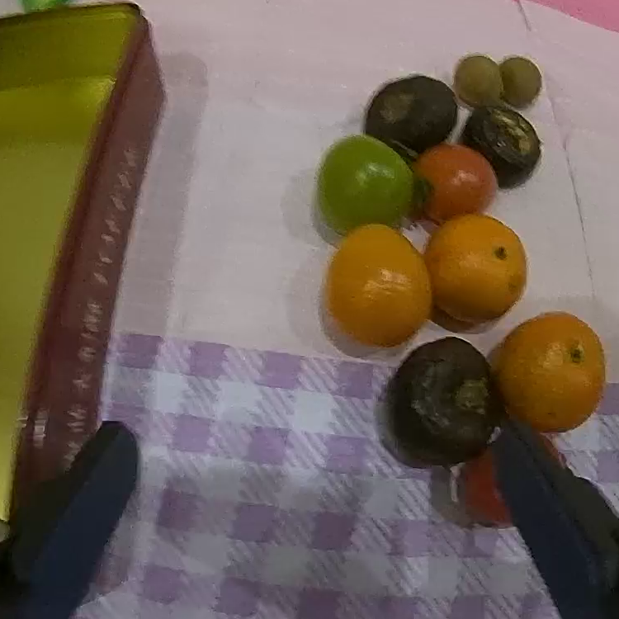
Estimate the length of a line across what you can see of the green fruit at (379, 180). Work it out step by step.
Physical size: about 3.5 cm
Edge pixels: (316, 189), (414, 176)
Apparent size = sqrt((414 - 316)^2 + (189 - 176)^2) = 99 px
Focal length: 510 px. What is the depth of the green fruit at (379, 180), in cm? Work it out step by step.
Distance = focal length * physical size / apparent size = 510 * 3.5 / 99 = 18.0 cm
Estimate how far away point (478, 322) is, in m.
0.173
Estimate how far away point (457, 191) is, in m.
0.182
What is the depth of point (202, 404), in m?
0.169
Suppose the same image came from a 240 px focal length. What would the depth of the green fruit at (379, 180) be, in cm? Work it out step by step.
Distance = focal length * physical size / apparent size = 240 * 3.5 / 99 = 8.5 cm
